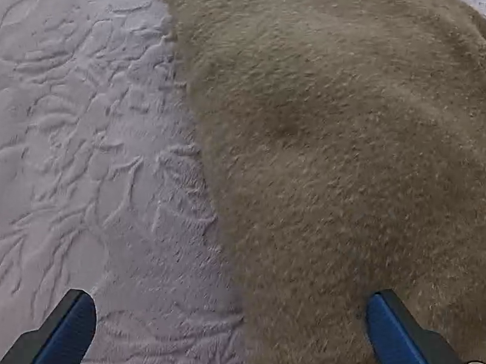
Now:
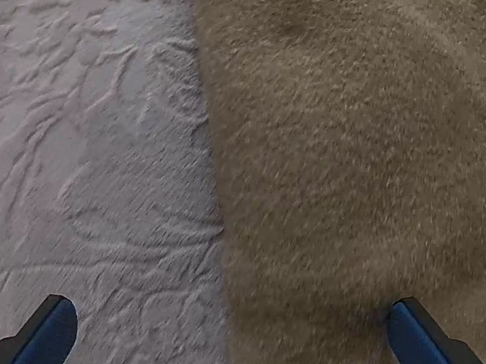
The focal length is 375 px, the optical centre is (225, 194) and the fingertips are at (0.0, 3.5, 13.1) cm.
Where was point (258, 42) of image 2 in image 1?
[256, 147]
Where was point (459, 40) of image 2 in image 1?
[444, 105]
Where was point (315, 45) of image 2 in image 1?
[308, 144]
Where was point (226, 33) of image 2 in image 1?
[225, 140]
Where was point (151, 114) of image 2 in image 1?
[163, 220]
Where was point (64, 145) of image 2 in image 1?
[88, 255]
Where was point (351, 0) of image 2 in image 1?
[336, 93]
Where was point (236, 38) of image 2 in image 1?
[235, 145]
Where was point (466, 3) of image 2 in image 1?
[448, 63]
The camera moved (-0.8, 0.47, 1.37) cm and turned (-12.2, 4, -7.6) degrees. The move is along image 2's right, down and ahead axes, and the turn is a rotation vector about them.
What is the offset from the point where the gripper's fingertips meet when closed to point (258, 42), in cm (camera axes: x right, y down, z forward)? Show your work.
In image 1: (256, 147)
Lens distortion: too large to triangulate
Estimated depth ~ 14.1 cm
Right of the camera ~ 1.3 cm
Down from the camera ~ -6.1 cm
From the fingertips = (right, down, depth) - fingertips = (1.3, -6.1, 14.1) - (0.0, 3.5, 13.1) = (1.3, -9.6, 1.0) cm
If I closed now, would that point be between the fingertips? no
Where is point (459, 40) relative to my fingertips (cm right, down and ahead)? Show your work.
In image 1: (444, 105)
Lens distortion: too large to triangulate
Estimated depth ~ 15.4 cm
Right of the camera ~ 12.1 cm
Down from the camera ~ -7.9 cm
From the fingertips = (right, down, depth) - fingertips = (12.1, -7.9, 15.4) - (0.0, 3.5, 13.1) = (12.1, -11.4, 2.3) cm
If I closed now, would that point be between the fingertips? no
